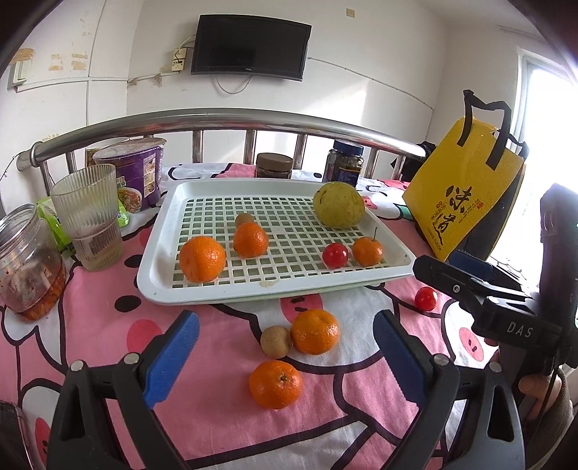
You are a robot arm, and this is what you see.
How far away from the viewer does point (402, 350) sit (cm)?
7.7 cm, roughly.
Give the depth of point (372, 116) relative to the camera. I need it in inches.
59.4 in.
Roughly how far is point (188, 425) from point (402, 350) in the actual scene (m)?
approx 0.145 m
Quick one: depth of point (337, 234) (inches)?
12.3 in or so.
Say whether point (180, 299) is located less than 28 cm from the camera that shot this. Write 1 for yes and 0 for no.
1
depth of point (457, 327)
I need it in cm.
21.1 cm or so.
